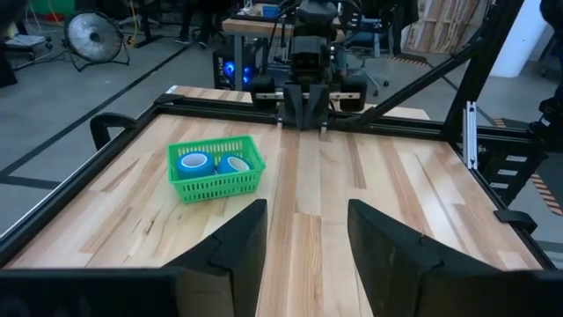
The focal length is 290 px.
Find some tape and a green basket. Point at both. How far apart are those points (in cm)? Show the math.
Tape: pixel (194, 163), depth ≈ 48.3 cm
Green basket: pixel (215, 186), depth ≈ 45.9 cm
Gap in the image plane ≈ 5.5 cm
Depth gap = 48.3 - 45.9 = 2.4 cm
Straight-line distance = √(gap in the image plane² + depth gap²) = √(5.5² + 2.4²) = 6.0 cm
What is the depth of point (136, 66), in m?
3.53
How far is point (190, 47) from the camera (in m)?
4.39
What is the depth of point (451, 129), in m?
0.68
